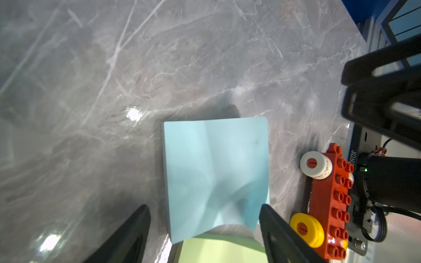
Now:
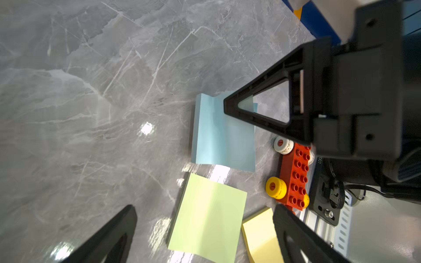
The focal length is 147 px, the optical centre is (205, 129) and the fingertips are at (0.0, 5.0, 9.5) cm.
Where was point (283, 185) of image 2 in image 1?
[319, 229]
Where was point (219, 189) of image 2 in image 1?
[231, 251]
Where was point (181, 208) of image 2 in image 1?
out of view
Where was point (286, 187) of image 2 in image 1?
[324, 232]
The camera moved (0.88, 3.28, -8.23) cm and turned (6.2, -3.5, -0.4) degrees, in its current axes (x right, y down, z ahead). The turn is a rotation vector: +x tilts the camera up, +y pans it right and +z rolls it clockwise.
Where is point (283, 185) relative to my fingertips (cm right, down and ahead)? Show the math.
Match in image 1: (319, 229)
Lens distortion: small
Without the rotation = (319, 229) rotated by (-6.2, 3.5, 0.4) degrees = (345, 262)
Parallax in y = 262 − 185 = 77 px
Pixels from centre = 262 − 129 = 133 px
Depth = (focal length × move down − pixels from centre × move ahead) / parallax = (147 × 3.28 − 133 × (-8.23)) / 77 = (482.16 − (-1094.59)) / 77 = 1576.75 / 77 = 20.5 cm
Right of the camera ≈ 10.9 cm
Down from the camera ≈ 7.3 cm
From the fingertips = (right, down, depth) − fingertips = (10.9, 7.3, 20.5) − (0.0, 5.0, 9.5) = (10.9, 2.3, 11.0) cm
Between the fingers? no
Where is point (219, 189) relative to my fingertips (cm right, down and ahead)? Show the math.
Match in image 1: (231, 251)
Lens distortion: small
Without the rotation = (231, 251) rotated by (-6.2, 3.5, 0.4) degrees = (243, 283)
Parallax in y = 283 − 189 = 94 px
Pixels from centre = 283 − 129 = 154 px
Depth = (focal length × move down − pixels from centre × move ahead) / parallax = (147 × 3.28 − 154 × (-8.23)) / 94 = (482.16 − (-1267.42)) / 94 = 1749.58 / 94 = 18.6 cm
Right of the camera ≈ 1.7 cm
Down from the camera ≈ 7.2 cm
From the fingertips = (right, down, depth) − fingertips = (1.7, 7.2, 18.6) − (0.0, 5.0, 9.5) = (1.7, 2.2, 9.1) cm
Between the fingers? no
